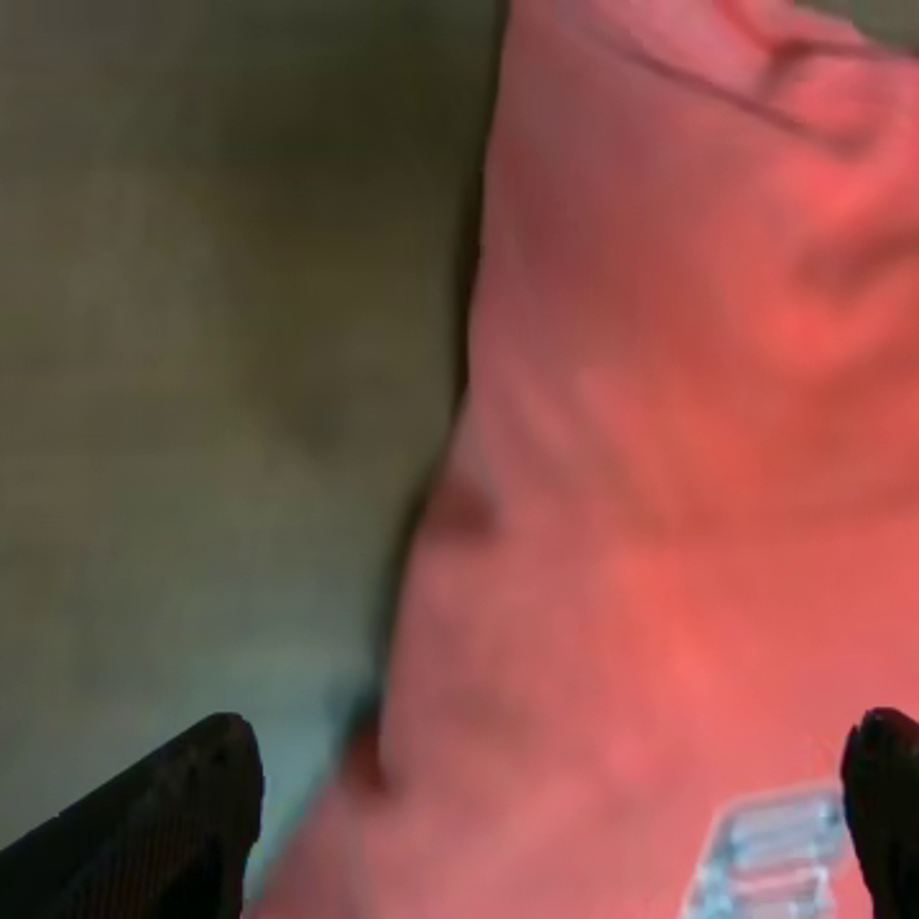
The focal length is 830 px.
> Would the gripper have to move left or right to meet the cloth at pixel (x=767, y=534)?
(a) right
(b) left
a
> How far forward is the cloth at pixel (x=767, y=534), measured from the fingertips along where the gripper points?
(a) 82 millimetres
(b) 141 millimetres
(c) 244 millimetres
b
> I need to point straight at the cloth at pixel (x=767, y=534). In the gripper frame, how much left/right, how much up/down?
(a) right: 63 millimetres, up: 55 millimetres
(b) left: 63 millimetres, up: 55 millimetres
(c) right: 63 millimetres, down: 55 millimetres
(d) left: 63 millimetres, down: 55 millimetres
c
